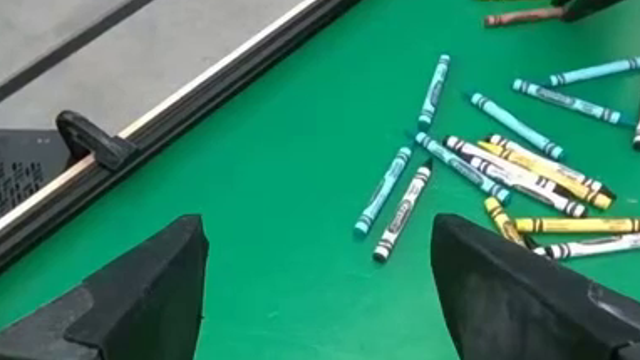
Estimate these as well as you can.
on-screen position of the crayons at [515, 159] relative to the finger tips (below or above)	Above.
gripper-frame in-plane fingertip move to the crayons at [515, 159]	16 centimetres right, then 8 centimetres down.
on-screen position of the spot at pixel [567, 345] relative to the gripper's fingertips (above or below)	Below.
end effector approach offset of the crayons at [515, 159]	26 centimetres.
